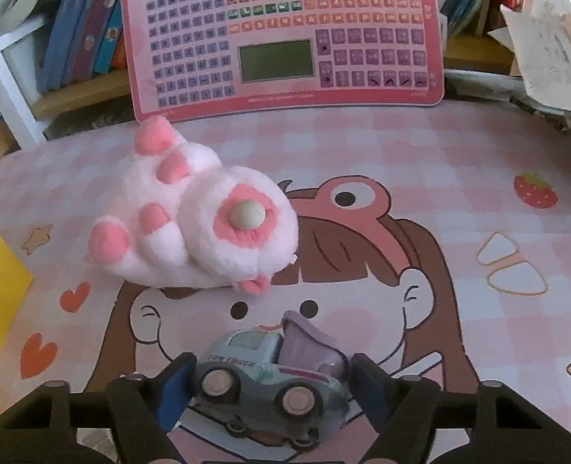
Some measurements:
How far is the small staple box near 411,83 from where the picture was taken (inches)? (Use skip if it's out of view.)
skip
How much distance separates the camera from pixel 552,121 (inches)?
Estimated at 11.6in.
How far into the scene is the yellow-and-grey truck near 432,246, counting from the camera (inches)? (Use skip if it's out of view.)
skip
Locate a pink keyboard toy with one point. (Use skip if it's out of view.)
284,31
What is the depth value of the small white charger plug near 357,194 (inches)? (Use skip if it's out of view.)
skip
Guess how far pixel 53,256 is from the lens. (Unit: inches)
Pixel 53,256 sits about 9.8in away.
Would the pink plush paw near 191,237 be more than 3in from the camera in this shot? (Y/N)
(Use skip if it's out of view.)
Y
